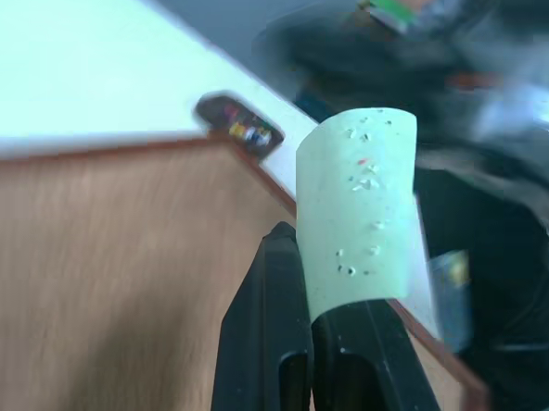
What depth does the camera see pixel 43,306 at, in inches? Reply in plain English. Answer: The distance from the camera to pixel 43,306 is 5.4 in.
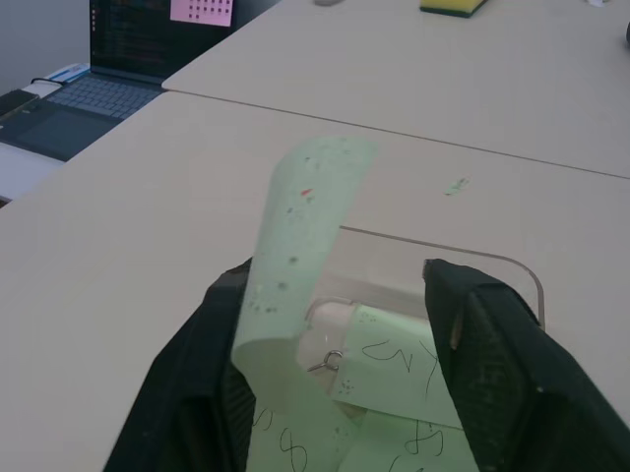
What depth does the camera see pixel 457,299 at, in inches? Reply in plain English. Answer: The distance from the camera to pixel 457,299 is 2.9 in.
